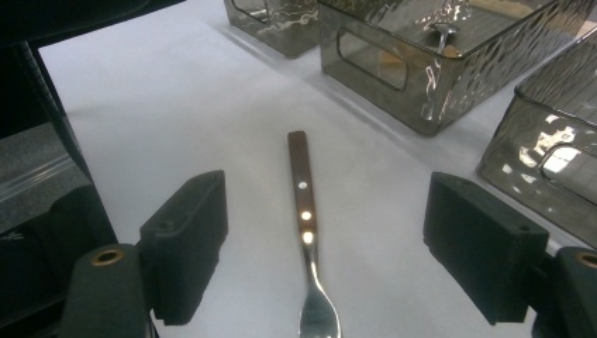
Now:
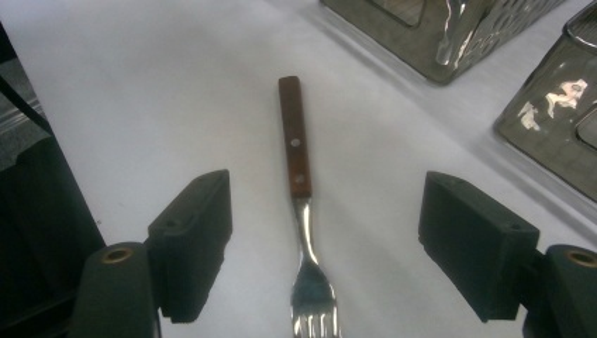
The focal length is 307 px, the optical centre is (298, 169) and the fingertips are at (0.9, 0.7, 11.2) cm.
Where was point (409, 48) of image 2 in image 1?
[398, 107]
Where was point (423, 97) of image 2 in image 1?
[413, 147]
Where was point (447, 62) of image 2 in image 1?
[430, 118]
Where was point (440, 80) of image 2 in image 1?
[427, 133]
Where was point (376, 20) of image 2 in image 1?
[370, 85]
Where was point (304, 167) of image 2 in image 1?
[311, 205]
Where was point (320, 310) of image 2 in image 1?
[325, 333]
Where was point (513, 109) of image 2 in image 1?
[490, 156]
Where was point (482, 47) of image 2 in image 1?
[460, 105]
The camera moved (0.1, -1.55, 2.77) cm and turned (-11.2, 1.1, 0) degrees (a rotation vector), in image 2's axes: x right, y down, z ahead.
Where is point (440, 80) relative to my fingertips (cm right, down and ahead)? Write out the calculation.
Match in image 1: (427, 133)
Lens distortion: small
Without the rotation = (427, 133) rotated by (11.2, -1.1, 0) degrees = (426, 70)
Shift in x = 426 - 440 = -14 px
Pixels from centre = 426 - 298 = 128 px
Depth = (focal length * move right - pixels from centre * move ahead) / shift = (307 * 0.1 - 128 * 2.77) / (-14) = (30.7 - 354.56) / (-14) = -323.86 / (-14) = 23.1 cm
Right of the camera = (x - centre x) * depth / focal length = (440 - 298) * 23.1 / 307 = 10.7 cm
Down from the camera = (y - centre y) * depth / focal length = (80 - 169) * 23.1 / 307 = -6.7 cm
From the fingertips = (right, down, depth) - fingertips = (10.7, -6.7, 23.1) - (0.9, 0.7, 11.2) = (9.8, -7.4, 11.9) cm
Would closing now pinch that exact spot? no
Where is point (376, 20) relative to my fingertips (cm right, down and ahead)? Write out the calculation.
Match in image 1: (370, 85)
Lens distortion: small
Without the rotation = (370, 85) rotated by (11.2, -1.1, 0) degrees = (369, 16)
Shift in x = 369 - 376 = -7 px, too small to triangulate
Depth: about 23.9 cm
Right of the camera: about 6.2 cm
Down from the camera: about -11.7 cm
From the fingertips = (right, down, depth) - fingertips = (6.2, -11.7, 23.9) - (0.9, 0.7, 11.2) = (5.3, -12.4, 12.7) cm
Would closing now pinch that exact spot? no
